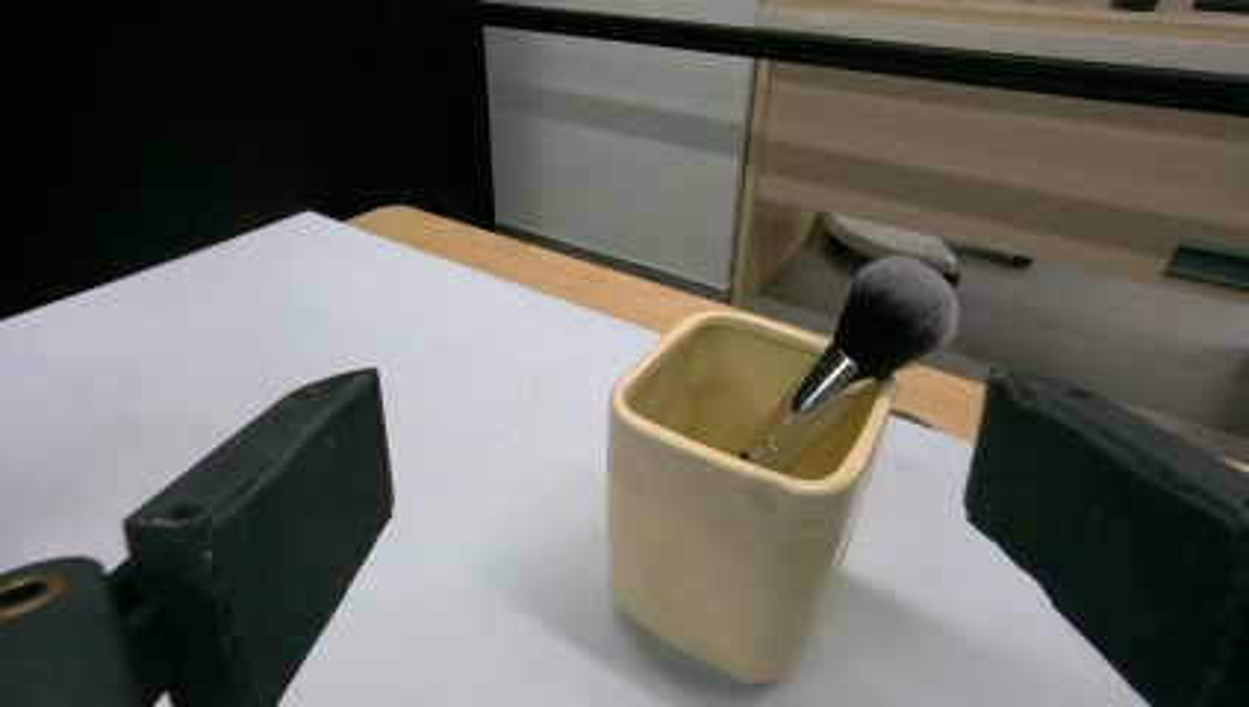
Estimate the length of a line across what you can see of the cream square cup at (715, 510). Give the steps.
Real size ≈ 12.6 cm
Endpoints: (672, 641), (777, 325)
Size in the image = √((777 - 672)² + (641 - 325)²) = 333 px
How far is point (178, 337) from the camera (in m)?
0.431
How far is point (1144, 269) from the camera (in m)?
1.143
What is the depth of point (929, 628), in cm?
26.1
